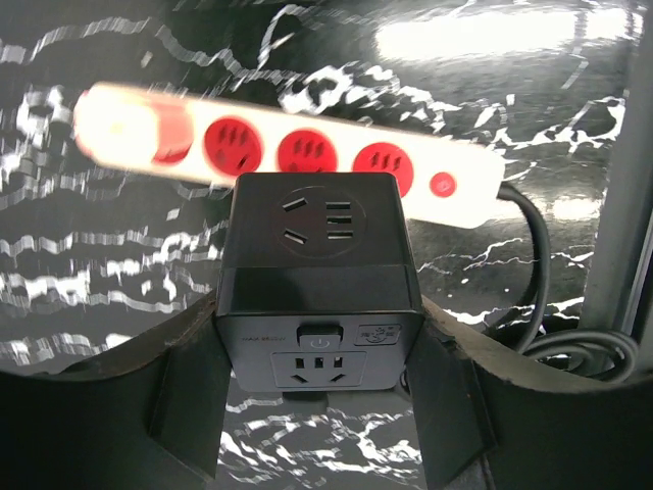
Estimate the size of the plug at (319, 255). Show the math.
Actual size ~ 7.6 cm
Endpoints: (319, 173), (319, 390)
Size in the image = 390 - 173 = 217 px
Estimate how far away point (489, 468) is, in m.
0.075
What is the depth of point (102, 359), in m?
0.079
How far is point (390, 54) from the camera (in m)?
0.235
